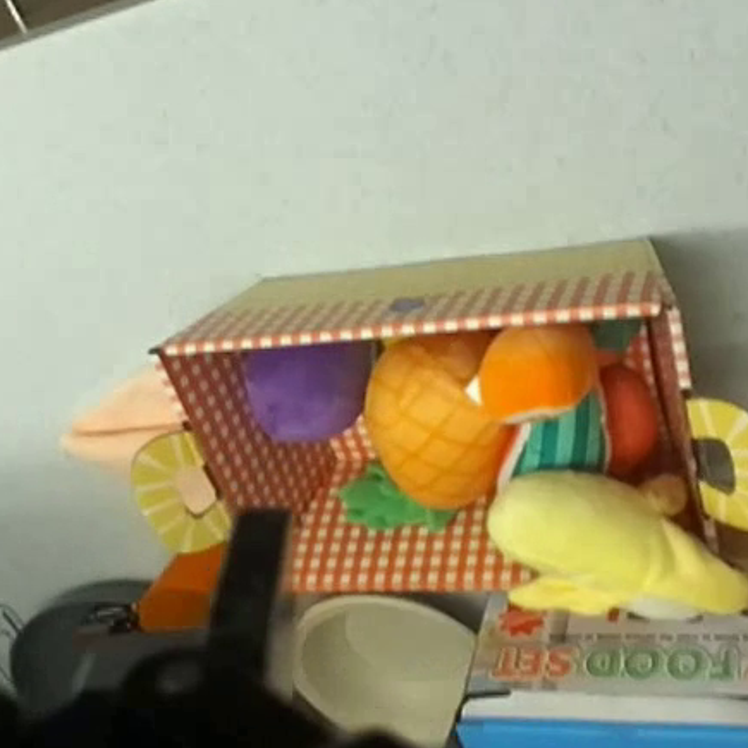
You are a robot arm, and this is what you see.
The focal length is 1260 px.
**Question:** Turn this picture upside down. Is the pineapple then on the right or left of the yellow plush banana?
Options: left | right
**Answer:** right

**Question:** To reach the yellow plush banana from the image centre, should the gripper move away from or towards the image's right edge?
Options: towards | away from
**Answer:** towards

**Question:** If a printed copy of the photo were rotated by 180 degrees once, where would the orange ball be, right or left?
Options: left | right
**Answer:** left

